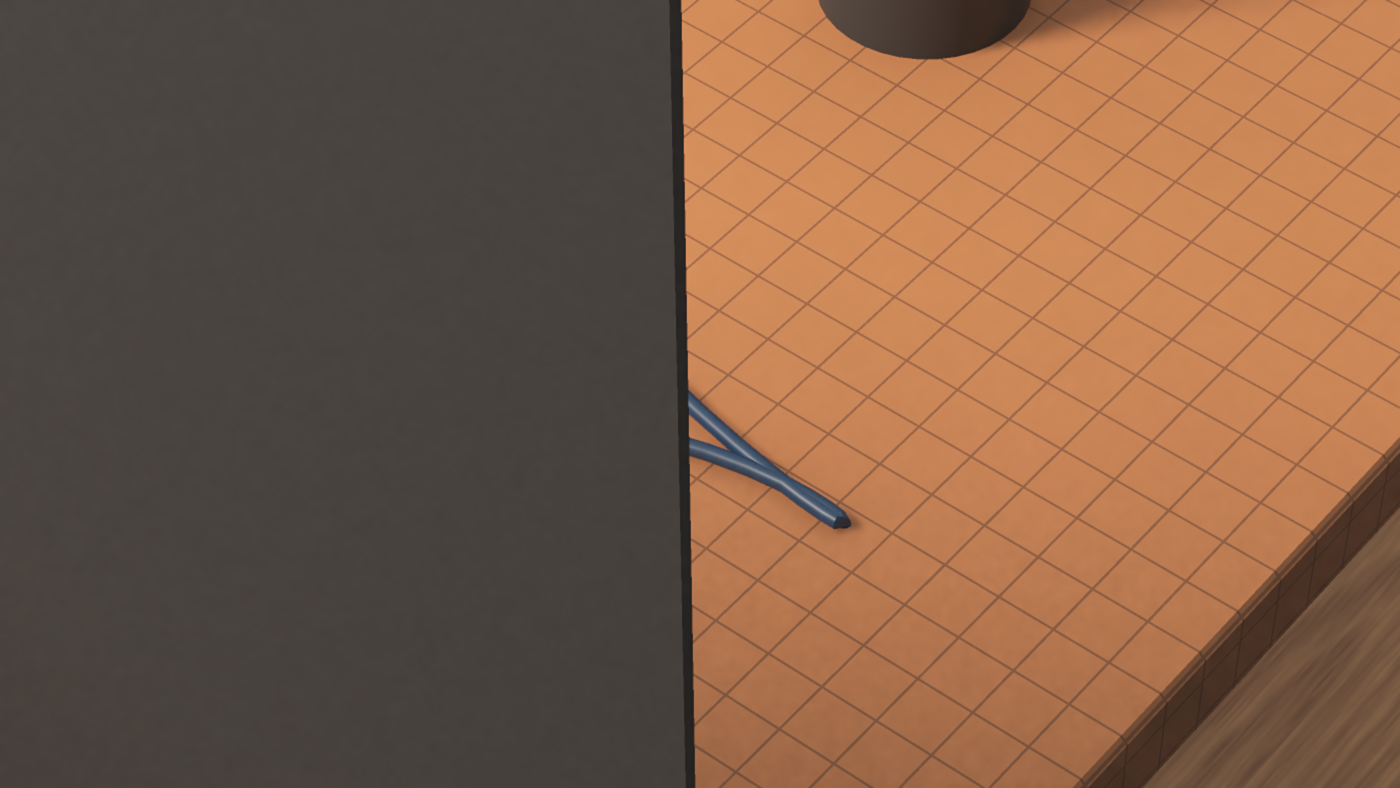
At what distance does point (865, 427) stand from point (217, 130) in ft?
1.243

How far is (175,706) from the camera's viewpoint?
711mm

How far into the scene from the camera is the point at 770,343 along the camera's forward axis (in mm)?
974

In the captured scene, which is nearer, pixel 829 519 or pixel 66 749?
pixel 66 749

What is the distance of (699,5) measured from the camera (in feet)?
3.484

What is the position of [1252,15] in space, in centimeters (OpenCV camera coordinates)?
(15.2, -10.4, 105.7)

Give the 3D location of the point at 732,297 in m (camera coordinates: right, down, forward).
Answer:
(0.008, -0.025, 0.985)

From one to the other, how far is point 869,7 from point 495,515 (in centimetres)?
41.5

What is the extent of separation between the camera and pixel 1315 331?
97.5 centimetres

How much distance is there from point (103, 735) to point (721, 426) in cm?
26.1

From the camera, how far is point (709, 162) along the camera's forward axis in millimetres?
1019

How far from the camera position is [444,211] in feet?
1.966

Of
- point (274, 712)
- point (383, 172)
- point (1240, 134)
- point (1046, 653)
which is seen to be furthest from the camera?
point (1240, 134)

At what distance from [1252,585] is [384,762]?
283mm

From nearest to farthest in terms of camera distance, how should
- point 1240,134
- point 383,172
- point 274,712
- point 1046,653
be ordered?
point 383,172 < point 274,712 < point 1046,653 < point 1240,134

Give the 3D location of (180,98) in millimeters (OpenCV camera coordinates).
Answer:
(-80, -46, 593)

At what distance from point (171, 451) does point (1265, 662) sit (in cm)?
121.2

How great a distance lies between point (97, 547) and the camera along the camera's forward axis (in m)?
0.681

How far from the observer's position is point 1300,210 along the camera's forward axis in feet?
3.296

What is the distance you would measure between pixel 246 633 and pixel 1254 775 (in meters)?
1.134

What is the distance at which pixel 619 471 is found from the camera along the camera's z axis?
2.085ft

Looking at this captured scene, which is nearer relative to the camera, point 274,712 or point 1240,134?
point 274,712
